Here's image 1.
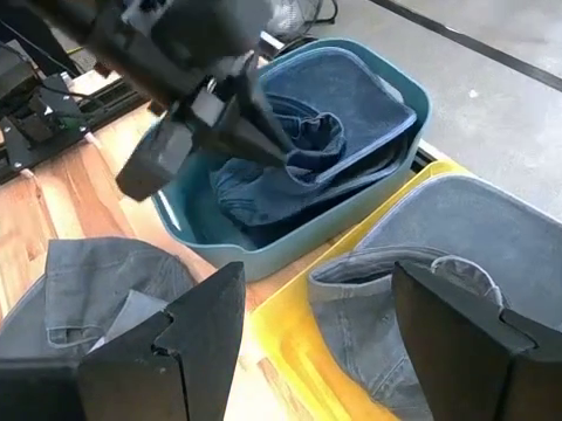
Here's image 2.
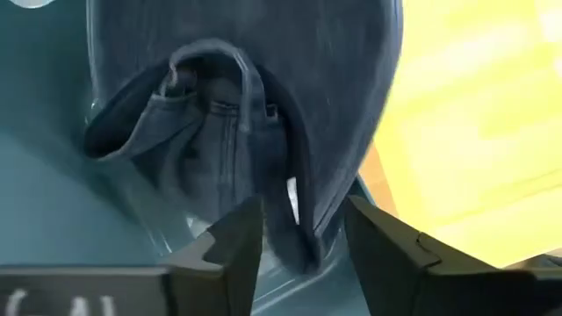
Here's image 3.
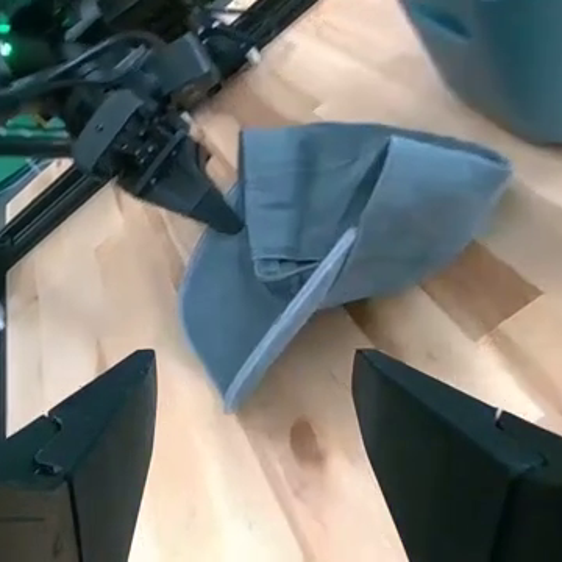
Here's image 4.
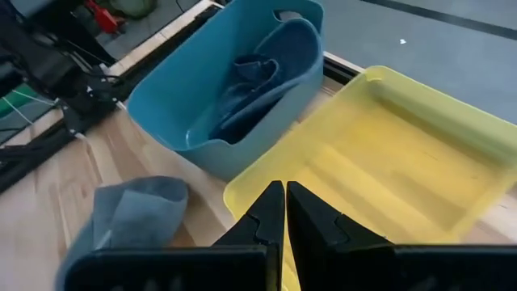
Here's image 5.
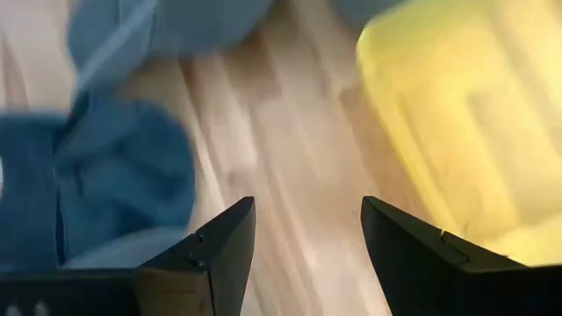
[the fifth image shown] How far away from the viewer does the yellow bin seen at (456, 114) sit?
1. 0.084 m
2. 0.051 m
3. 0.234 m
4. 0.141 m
3. 0.234 m
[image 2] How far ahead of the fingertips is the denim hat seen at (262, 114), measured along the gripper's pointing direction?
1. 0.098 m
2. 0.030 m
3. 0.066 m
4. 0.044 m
3. 0.066 m
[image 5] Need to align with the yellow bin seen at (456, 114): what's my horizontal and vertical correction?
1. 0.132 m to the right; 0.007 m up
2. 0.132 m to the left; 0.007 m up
1. 0.132 m to the right; 0.007 m up
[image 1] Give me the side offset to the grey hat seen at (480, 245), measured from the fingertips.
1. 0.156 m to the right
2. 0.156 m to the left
1. 0.156 m to the right
